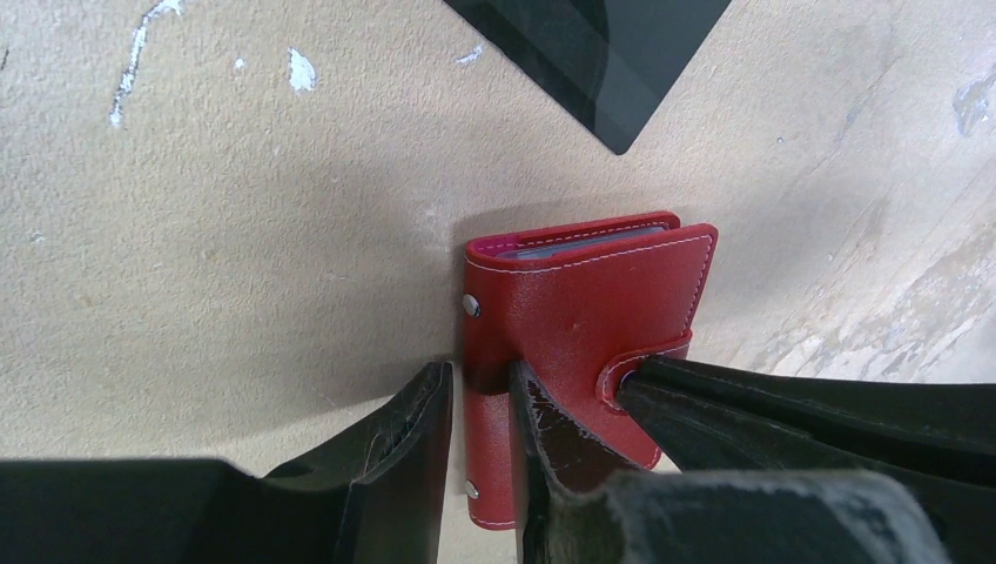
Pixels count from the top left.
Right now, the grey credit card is 41 mm from the gripper tips.
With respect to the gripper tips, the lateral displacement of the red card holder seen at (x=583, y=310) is 30 mm to the right.
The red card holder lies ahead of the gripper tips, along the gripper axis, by 11 mm.
